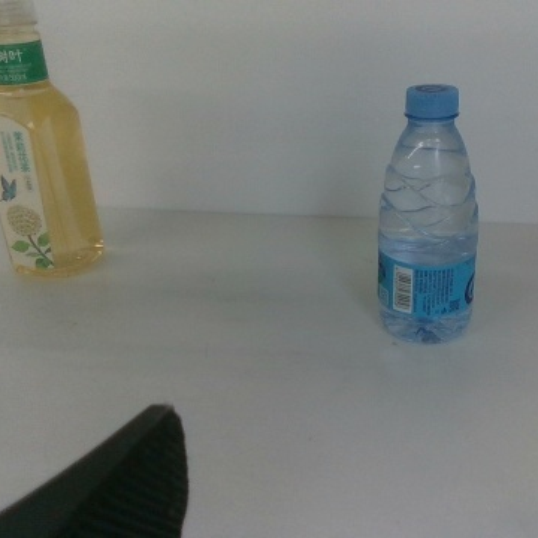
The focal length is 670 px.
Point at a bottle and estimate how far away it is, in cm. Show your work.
Position in the image: (429, 201)
Endpoints: (428, 85), (428, 342)
Apparent size = 342 − 85 = 257 px
True size ≈ 16.3 cm
Depth = focal length × true size / apparent size = 670 × 16.3 / 257 = 42.5 cm
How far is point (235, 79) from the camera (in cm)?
60.7
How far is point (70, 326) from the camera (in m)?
0.48
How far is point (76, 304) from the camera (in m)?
0.51
